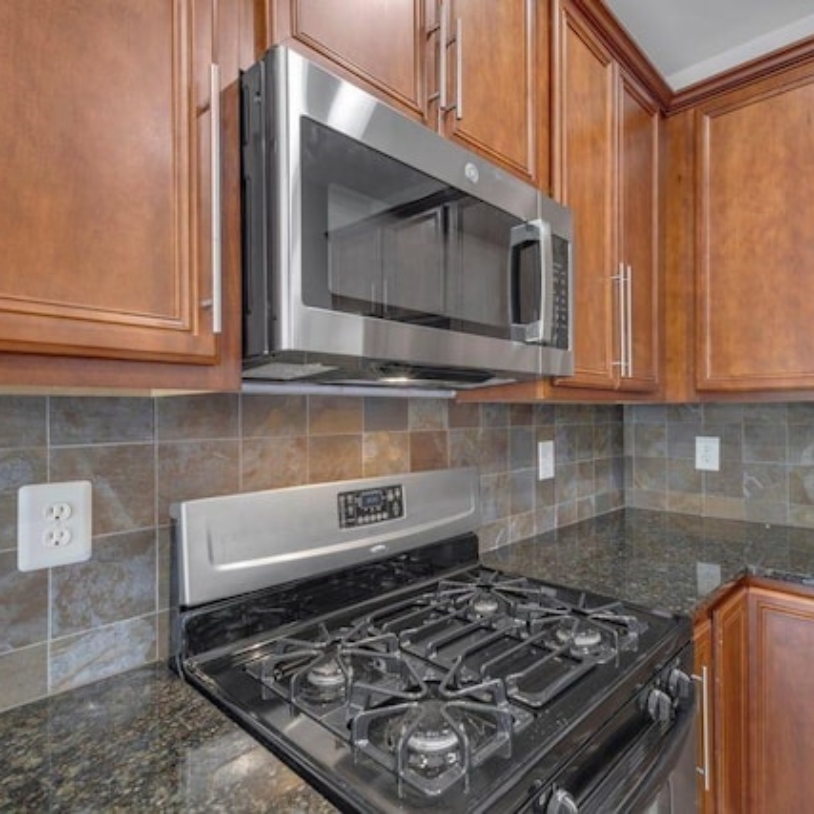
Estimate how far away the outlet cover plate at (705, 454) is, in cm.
208.8
